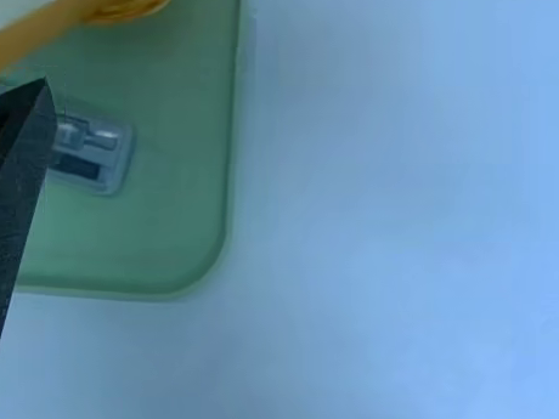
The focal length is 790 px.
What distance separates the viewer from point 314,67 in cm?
36.9

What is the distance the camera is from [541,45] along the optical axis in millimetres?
358

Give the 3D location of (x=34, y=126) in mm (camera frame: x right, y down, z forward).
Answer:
(-34, -12, 111)

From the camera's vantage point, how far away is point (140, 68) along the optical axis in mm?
375

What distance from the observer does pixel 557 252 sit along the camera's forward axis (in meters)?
0.356

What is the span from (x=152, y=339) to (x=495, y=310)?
157 mm

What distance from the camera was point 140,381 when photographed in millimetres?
374

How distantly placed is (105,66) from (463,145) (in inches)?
6.85

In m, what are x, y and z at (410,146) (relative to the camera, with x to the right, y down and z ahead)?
(0.060, -0.030, 0.363)

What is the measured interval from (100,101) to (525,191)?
0.668 feet

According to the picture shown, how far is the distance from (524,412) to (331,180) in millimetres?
133

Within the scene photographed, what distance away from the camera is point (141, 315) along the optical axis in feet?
1.227

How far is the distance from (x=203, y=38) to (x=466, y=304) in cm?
17.3

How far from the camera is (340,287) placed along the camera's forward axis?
1.198 ft

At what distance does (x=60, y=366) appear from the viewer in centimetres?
37.8

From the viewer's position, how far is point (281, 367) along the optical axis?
367mm

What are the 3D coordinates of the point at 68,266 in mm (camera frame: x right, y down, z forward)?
(-100, 26, 377)

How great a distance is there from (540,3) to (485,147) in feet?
0.239
